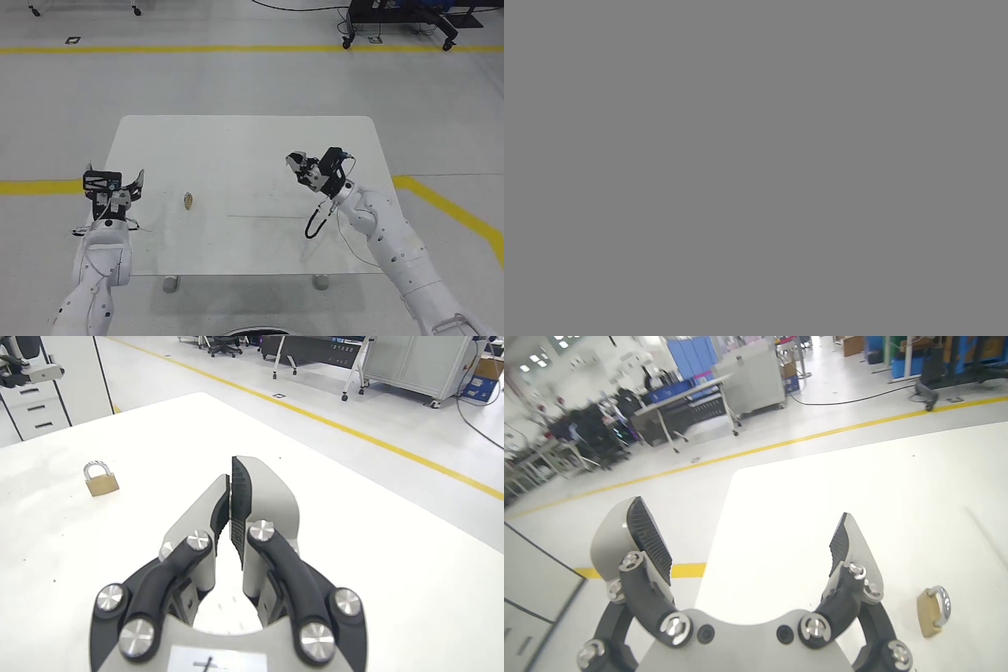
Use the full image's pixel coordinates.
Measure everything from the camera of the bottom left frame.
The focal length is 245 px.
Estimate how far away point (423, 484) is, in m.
1.421
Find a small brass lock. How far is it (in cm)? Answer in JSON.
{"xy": [100, 479], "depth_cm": 40.7}
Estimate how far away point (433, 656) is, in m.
0.205
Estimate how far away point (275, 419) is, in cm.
222.8
